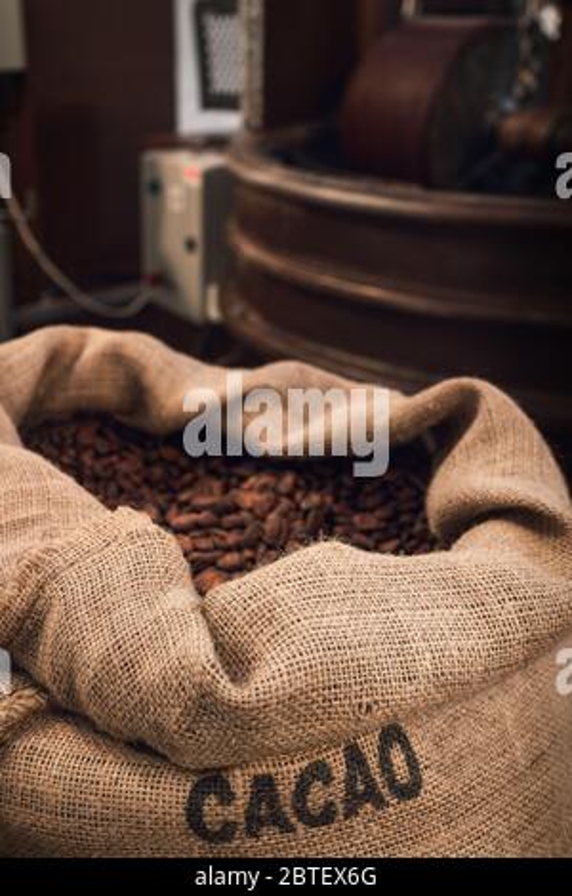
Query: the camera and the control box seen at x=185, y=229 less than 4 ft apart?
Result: No.
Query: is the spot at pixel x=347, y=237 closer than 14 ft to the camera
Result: Yes.
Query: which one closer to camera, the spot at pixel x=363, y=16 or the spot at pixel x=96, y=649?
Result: spot at pixel x=96, y=649
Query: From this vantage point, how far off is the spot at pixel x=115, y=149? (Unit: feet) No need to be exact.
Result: 10
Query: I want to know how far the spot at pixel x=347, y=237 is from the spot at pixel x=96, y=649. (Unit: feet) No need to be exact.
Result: 4
